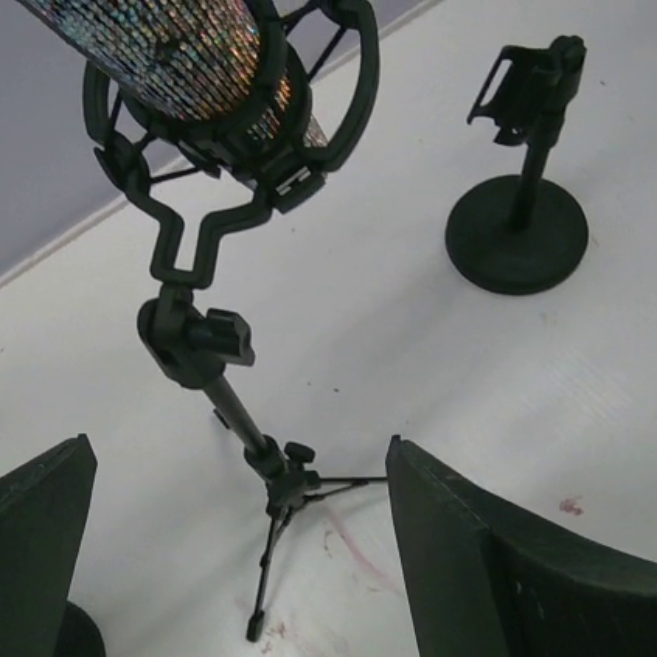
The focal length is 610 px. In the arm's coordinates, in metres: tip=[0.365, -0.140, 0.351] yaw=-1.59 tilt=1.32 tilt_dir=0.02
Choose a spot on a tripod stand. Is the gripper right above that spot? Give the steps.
Tripod stand: pixel (193, 347)
Going straight down, the gripper lands at: (338, 595)
Offset right in the picture ≈ -0.021 m
Offset up in the picture ≈ 0.045 m
Picture right, in the arm's axes = (cos(yaw), sin(yaw)) = (cos(-1.59), sin(-1.59)) = (-0.019, -1.000)
Picture up, in the arm's axes = (-sin(yaw), cos(yaw)) = (1.000, -0.019)
Move = offset right · picture right + offset up · picture up = -0.021 · (-0.019, -1.000) + 0.045 · (1.000, -0.019) = (0.045, 0.020) m
Target = tip + move = (0.365, -0.140) + (0.045, 0.020) = (0.410, -0.120) m
Length of the move = √(0.045² + 0.020²) = 0.049 m
Lined up (within 0.02 m)? 0.049 ≥ 0.02, so no
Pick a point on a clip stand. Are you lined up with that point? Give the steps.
Clip stand: pixel (517, 230)
Going straight down, the gripper lands at: (338, 595)
Offset right in the picture ≈ 0.168 m
Offset up in the picture ≈ 0.281 m
Picture right, in the arm's axes = (cos(yaw), sin(yaw)) = (cos(-1.59), sin(-1.59)) = (-0.019, -1.000)
Picture up, in the arm's axes = (-sin(yaw), cos(yaw)) = (1.000, -0.019)
Move = offset right · picture right + offset up · picture up = 0.168 · (-0.019, -1.000) + 0.281 · (1.000, -0.019) = (0.278, -0.173) m
Target = tip + move = (0.365, -0.140) + (0.278, -0.173) = (0.643, -0.313) m
Length of the move = √(0.278² + (-0.173)²) = 0.327 m
Lined up (within 0.02 m)? 0.327 ≥ 0.02, so no
